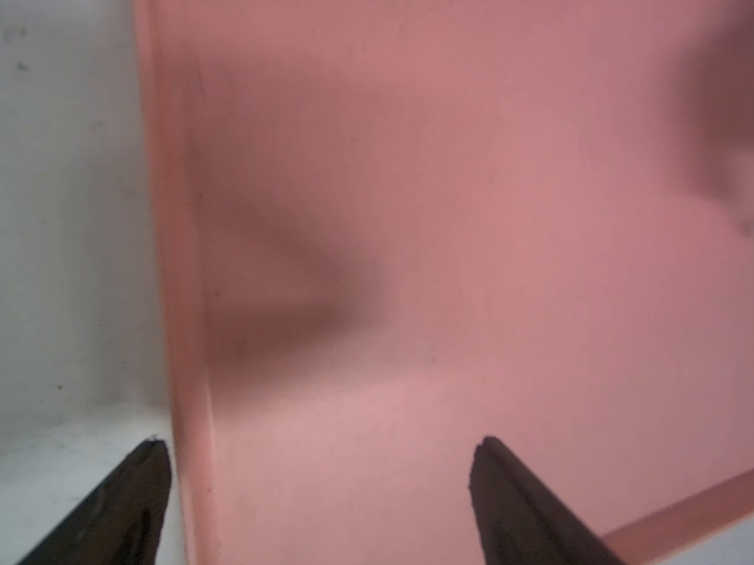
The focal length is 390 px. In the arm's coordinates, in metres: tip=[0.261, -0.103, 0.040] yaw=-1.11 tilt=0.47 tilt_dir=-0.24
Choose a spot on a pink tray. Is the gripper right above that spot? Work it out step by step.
Pink tray: pixel (466, 150)
Spot straight below the gripper: (296, 395)
Error right in the picture ≈ 0.056 m
Error up in the picture ≈ 0.073 m
Picture right, in the arm's axes = (cos(yaw), sin(yaw)) = (cos(-1.11), sin(-1.11)) = (0.445, -0.896)
Picture up, in the arm's axes = (-sin(yaw), cos(yaw)) = (0.896, 0.445)
Move = error right * picture right + error up * picture up = 0.056 * (0.445, -0.896) + 0.073 * (0.896, 0.445) = (0.090, -0.018) m
Goal = tip + move = (0.261, -0.103) + (0.090, -0.018) = (0.351, -0.121) m
Distance to move = sqrt(0.090^2 + (-0.018)^2) = 0.092 m
Lined up (within 0.02 m)? 0.092 >= 0.02, so no
